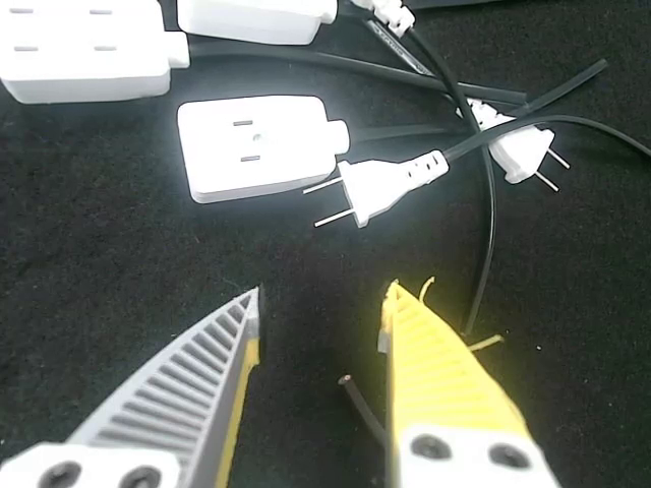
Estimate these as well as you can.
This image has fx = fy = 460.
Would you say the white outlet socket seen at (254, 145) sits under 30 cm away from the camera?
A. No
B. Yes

B. Yes

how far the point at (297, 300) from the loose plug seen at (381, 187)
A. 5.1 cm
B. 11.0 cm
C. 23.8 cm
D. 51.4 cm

A. 5.1 cm

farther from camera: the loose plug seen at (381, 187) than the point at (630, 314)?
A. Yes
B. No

B. No

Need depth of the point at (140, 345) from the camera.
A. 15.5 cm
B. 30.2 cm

A. 15.5 cm

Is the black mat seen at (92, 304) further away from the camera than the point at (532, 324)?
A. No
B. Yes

A. No

